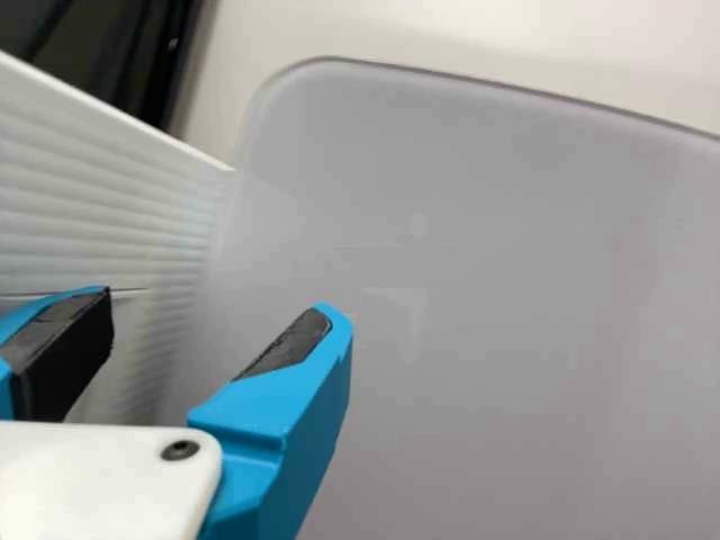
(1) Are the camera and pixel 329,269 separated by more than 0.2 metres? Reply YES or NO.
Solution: YES
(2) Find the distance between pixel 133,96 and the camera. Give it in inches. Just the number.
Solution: 40.8
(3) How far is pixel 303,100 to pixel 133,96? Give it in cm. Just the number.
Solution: 92.7
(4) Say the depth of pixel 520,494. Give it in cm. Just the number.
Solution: 22.7
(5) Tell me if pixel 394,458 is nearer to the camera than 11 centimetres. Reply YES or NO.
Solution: NO
